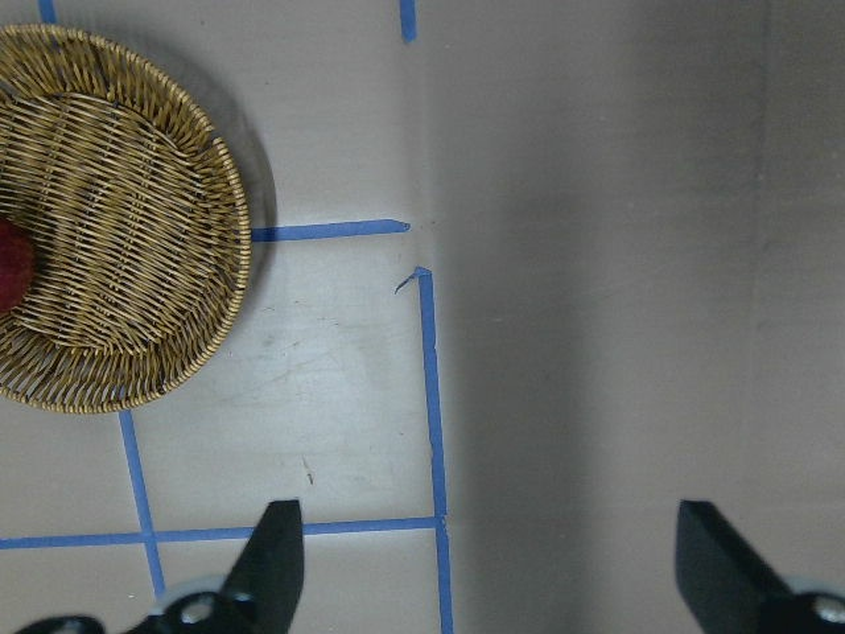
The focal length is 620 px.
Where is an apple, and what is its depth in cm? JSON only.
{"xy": [16, 245], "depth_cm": 40.7}
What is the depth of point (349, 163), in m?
0.427
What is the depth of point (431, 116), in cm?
42.0
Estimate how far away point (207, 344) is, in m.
0.424
